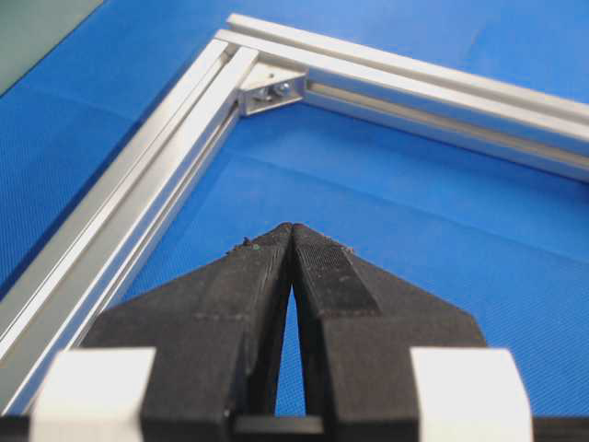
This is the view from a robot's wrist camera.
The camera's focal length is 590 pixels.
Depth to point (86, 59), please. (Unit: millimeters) approximately 358 mm
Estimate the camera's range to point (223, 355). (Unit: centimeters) approximately 7 cm
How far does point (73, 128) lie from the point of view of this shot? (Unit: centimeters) approximately 32 cm
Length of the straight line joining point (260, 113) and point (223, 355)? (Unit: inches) approximately 11 in
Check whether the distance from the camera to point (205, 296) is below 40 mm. nope
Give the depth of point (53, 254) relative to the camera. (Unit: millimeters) approximately 242 mm
